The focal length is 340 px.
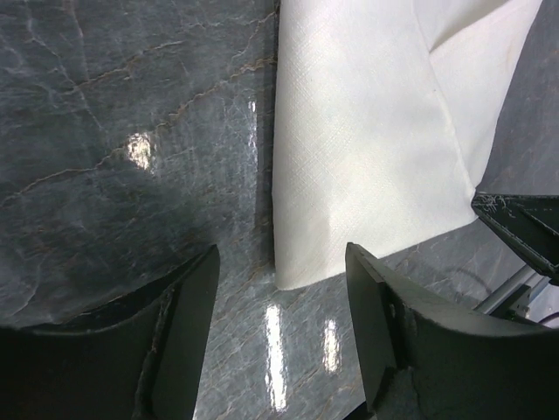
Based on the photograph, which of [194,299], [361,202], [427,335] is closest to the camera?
[427,335]

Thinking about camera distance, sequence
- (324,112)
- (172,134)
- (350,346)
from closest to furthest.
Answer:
(172,134), (324,112), (350,346)

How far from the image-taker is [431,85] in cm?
21.5

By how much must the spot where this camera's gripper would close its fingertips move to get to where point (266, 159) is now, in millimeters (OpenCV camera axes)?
(-7, -43, 11)

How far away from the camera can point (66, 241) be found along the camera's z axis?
0.115 m

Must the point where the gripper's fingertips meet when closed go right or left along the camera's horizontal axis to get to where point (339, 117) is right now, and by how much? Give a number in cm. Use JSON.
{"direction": "right", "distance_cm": 2.9}

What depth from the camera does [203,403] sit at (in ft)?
0.554

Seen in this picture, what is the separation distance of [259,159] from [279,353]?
0.112 m

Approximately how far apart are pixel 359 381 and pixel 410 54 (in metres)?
0.231

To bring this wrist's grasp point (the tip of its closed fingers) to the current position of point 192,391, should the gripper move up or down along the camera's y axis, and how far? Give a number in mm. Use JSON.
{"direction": "down", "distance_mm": 37}

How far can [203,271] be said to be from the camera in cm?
11.9

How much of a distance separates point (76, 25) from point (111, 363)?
0.330 feet

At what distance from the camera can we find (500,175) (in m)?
0.350

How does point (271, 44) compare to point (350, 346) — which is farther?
point (350, 346)

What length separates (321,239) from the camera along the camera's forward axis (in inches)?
7.10

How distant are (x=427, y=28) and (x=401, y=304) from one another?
196 mm

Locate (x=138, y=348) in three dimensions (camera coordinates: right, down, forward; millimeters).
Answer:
(-29, 27, 68)

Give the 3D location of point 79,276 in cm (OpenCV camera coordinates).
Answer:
(-7.3, 2.3, 12.0)

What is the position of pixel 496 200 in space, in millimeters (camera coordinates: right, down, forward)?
(179, -9, 286)

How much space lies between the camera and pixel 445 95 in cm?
23.1

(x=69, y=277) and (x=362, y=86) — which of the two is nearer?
(x=69, y=277)

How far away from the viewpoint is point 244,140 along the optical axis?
15.0 cm

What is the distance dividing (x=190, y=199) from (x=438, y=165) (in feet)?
0.590

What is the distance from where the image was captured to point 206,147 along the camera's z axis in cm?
14.0

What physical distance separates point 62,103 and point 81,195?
3.0cm

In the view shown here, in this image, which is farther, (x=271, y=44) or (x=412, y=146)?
(x=412, y=146)

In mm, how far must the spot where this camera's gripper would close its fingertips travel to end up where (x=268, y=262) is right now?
28
